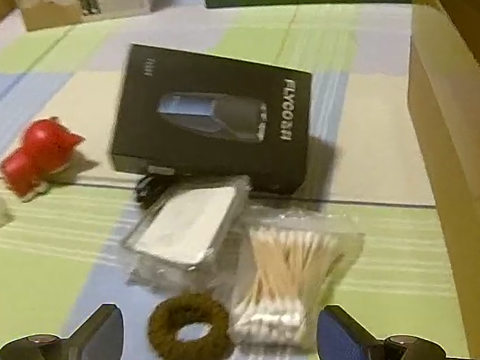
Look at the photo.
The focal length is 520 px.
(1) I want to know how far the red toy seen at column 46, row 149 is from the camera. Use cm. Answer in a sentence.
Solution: The camera is separated from the red toy seen at column 46, row 149 by 38.7 centimeters.
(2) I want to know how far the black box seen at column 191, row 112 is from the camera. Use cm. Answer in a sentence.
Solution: The camera is separated from the black box seen at column 191, row 112 by 32.3 centimeters.
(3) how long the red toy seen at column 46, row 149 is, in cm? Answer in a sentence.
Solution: The physical length of the red toy seen at column 46, row 149 comes to roughly 6.6 centimeters.
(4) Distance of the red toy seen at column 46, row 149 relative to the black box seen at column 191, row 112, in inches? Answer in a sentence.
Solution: As the crow flies, the black box seen at column 191, row 112 to the red toy seen at column 46, row 149 is 5.3 inches.
